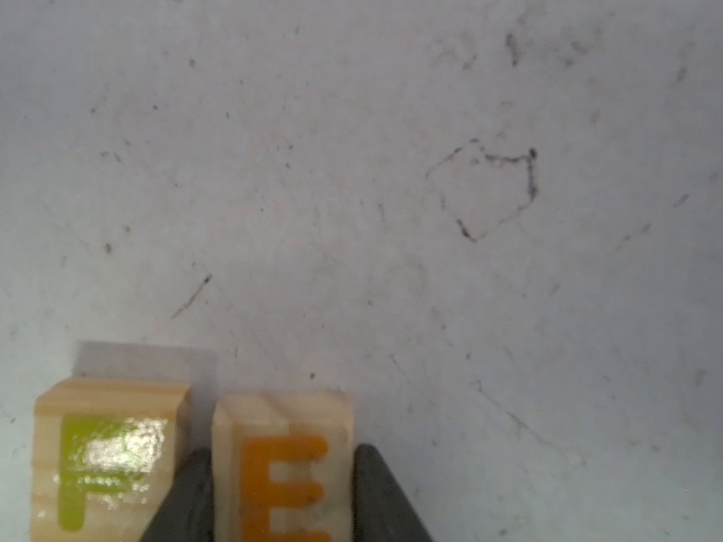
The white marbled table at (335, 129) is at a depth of 9.7 centimeters.
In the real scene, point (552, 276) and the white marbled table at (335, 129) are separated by 6.0 centimeters, point to point.
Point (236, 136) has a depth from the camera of 9.3 centimeters.
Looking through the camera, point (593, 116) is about 10.7 centimeters away.
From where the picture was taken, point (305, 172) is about 9.6 centimeters away.
